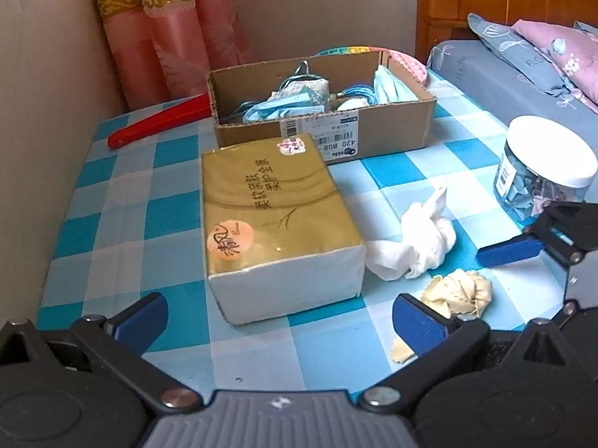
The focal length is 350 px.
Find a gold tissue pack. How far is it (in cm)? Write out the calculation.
Location: (270, 218)
Opposite edges: (205, 242), (348, 211)
Size in pixels = √((348 - 205)² + (242 - 211)²) = 146 px
Physical size ≈ 9.2 cm
Depth = focal length · physical size / size in pixels = 350 · 9.2 / 146 = 22.1 cm
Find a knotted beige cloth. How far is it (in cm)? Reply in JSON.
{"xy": [461, 290], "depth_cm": 19.9}
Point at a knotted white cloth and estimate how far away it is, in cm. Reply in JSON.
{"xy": [416, 239], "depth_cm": 23.4}
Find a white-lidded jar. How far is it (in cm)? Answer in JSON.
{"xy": [544, 172], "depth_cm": 22.4}
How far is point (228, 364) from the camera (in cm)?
21.3
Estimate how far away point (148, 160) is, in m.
0.398
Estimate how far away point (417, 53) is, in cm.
111.3
